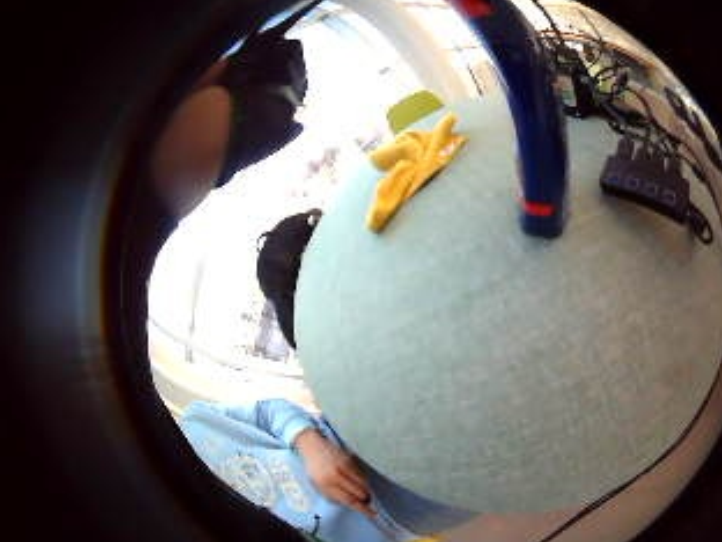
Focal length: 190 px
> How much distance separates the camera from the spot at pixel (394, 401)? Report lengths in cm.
About 14 cm
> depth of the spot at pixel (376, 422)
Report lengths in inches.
About 6 in
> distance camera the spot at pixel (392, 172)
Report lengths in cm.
About 27 cm
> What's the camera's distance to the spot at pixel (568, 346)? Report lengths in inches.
About 2 in
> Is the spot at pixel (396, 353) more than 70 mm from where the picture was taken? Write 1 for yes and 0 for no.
1
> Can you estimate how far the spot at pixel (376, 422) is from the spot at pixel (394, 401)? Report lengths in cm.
About 3 cm
